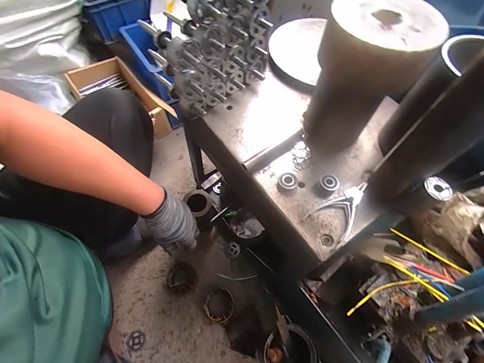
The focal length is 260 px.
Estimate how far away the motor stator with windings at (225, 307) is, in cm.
72.7
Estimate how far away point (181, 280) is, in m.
0.747
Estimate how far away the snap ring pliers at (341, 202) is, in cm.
43.3
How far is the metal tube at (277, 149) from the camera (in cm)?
48.3
